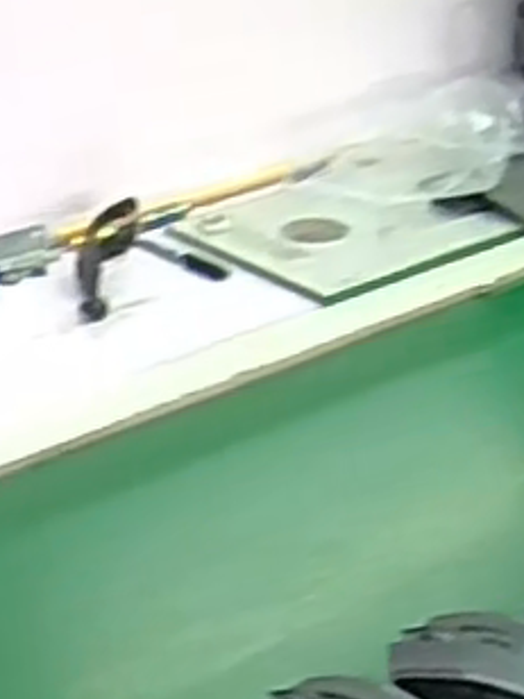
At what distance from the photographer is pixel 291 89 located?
1304mm

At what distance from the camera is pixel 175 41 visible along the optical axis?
4.136 feet

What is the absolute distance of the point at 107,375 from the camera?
2.881 ft

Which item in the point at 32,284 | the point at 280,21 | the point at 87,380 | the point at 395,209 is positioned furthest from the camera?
the point at 280,21

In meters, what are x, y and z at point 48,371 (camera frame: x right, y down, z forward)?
(-0.147, 0.015, 0.899)

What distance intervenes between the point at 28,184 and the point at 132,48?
161 millimetres

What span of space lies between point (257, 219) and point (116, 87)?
0.231 m

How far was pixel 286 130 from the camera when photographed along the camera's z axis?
1319 mm

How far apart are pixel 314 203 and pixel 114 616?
49.1cm

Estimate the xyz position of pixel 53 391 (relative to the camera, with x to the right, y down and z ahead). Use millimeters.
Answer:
(-138, 28, 862)

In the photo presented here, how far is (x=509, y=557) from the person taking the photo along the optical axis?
0.742 metres

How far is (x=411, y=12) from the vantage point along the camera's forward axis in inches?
51.33

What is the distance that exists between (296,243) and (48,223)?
8.15 inches

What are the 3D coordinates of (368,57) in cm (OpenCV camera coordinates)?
(10.3, -28.5, 131.3)

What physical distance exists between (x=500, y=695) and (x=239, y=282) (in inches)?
19.65

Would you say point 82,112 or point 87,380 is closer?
point 87,380

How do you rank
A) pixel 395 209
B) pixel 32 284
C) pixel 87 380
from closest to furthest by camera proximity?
pixel 87 380, pixel 32 284, pixel 395 209

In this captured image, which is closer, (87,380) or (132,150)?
(87,380)

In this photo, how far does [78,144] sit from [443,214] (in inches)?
14.13

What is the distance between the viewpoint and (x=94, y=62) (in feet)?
4.052

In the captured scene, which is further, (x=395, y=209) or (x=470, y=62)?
(x=470, y=62)

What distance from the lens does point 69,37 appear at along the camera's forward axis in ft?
3.987

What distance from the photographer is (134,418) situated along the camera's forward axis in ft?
2.719
